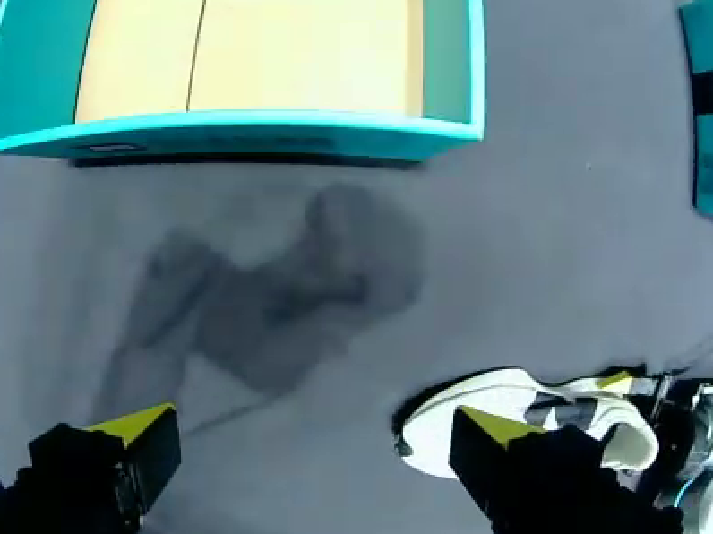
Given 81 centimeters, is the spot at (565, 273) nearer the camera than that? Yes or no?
yes
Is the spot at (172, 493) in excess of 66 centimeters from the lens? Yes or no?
no
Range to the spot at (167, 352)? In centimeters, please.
35
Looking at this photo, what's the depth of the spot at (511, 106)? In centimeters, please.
32
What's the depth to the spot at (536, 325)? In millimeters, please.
360
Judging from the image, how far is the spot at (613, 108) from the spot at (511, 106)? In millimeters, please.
136
